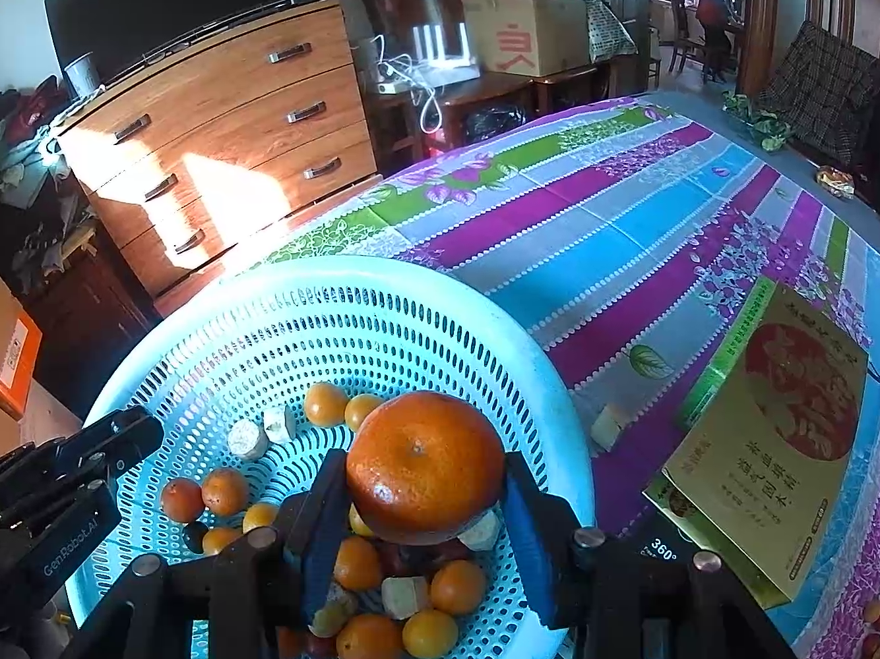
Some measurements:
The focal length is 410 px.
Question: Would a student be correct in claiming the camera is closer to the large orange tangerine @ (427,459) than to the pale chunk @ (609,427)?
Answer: yes

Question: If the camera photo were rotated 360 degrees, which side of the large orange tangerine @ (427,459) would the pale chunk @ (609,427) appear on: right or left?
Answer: right

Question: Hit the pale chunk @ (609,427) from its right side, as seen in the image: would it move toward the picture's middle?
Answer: yes

